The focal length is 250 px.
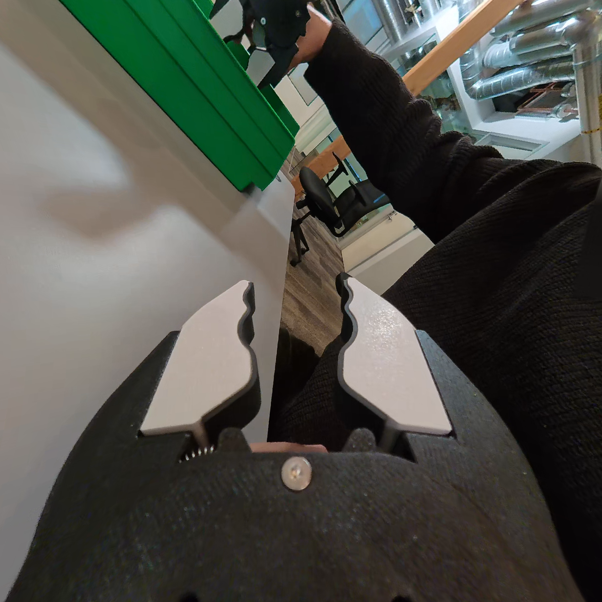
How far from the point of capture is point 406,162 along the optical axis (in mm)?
377

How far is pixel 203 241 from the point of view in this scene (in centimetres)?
23.3

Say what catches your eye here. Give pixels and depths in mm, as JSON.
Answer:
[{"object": "wood floor", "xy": [309, 293], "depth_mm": 2265}, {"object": "white table", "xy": [81, 260], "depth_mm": 138}, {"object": "green bin", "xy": [195, 84], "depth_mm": 278}]

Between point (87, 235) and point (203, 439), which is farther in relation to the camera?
point (87, 235)

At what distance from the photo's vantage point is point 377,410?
0.213 feet

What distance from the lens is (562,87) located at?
2567mm

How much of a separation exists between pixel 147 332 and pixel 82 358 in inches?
1.31

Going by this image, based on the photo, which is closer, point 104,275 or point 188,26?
point 104,275

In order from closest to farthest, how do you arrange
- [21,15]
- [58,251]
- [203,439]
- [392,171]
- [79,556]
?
[79,556] < [203,439] < [58,251] < [21,15] < [392,171]

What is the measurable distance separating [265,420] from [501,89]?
13.815ft

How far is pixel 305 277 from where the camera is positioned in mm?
2371

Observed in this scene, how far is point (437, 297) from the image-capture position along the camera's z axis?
282 millimetres

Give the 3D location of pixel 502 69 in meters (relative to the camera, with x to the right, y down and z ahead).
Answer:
(2.342, -2.700, 2.941)

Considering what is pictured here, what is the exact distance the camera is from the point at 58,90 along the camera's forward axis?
0.188 metres

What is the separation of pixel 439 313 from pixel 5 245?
1.075 feet

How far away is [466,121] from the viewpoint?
3586 millimetres

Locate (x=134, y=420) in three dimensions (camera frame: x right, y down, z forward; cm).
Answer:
(-4.2, 3.0, 6.3)

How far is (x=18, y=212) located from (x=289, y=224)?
36.8 cm
